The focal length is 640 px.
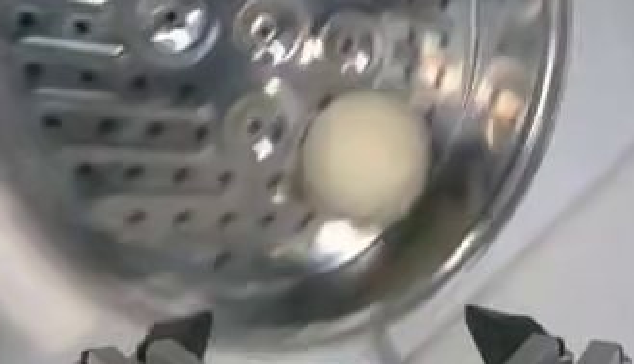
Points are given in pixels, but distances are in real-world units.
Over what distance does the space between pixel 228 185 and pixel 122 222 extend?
59 millimetres

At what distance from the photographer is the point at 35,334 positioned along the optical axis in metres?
0.270

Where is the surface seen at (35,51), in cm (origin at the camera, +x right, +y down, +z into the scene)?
(-13.1, -6.1, 29.4)

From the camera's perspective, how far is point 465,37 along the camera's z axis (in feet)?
1.291

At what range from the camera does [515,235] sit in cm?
63.8

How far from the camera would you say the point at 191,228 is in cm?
34.3

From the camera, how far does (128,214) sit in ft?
1.072

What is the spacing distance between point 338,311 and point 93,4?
0.621ft

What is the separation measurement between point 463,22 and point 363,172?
0.406 ft

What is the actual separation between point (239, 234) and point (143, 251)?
0.053 metres

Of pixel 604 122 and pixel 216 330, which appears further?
pixel 604 122

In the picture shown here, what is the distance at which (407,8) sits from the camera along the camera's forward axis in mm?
377

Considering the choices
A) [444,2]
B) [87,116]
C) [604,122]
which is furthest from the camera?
[604,122]

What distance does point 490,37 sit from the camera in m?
0.383

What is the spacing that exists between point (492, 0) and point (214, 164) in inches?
7.51

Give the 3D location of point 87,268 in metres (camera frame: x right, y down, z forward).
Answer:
(-0.095, 0.036, 0.263)

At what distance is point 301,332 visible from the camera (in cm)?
29.6

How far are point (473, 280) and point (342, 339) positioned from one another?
351 millimetres

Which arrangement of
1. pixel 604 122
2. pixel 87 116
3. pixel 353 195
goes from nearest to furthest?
pixel 87 116 < pixel 353 195 < pixel 604 122

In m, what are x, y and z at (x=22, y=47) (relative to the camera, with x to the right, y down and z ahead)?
(-0.136, -0.062, 0.291)

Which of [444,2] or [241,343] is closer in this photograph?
[241,343]

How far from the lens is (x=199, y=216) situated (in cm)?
34.4

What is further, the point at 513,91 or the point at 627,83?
the point at 627,83
